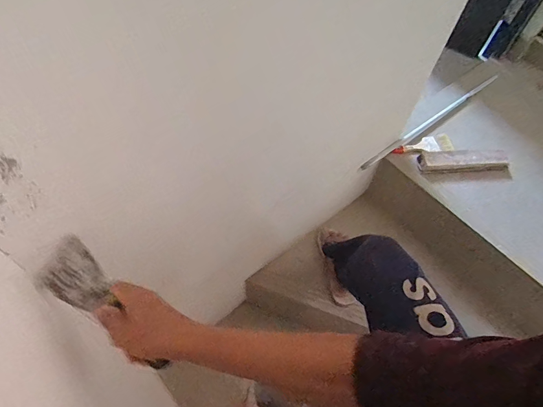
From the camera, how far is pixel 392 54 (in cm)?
83.3

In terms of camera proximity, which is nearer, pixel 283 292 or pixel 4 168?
pixel 4 168

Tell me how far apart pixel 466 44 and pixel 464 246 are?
64.8cm

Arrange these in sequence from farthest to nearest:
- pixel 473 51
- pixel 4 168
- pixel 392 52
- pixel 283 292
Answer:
1. pixel 473 51
2. pixel 283 292
3. pixel 392 52
4. pixel 4 168

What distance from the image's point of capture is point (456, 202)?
0.91 metres

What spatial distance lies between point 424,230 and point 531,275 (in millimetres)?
263

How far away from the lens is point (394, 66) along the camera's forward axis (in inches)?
33.17

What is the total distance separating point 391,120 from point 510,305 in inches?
21.81

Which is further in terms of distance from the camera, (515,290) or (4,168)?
(515,290)

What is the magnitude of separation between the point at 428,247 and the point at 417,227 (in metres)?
0.07

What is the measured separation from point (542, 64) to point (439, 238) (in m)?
0.53

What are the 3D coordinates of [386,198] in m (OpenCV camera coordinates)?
(0.327, -0.015, 1.019)

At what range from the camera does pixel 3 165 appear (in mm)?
340

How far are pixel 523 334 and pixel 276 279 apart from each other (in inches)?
25.27

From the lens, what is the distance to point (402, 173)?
37.81 inches

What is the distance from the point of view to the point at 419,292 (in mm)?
534

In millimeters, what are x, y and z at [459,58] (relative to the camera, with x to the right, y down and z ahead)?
(626, -481, 1196)

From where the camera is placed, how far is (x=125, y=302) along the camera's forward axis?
1.315ft

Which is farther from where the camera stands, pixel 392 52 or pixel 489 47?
pixel 489 47

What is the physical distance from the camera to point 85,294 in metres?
0.43

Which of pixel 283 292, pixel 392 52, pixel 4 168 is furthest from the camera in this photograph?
pixel 283 292

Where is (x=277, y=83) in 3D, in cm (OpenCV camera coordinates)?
(1.5, -28.8, 87.3)

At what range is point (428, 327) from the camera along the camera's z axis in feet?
1.67
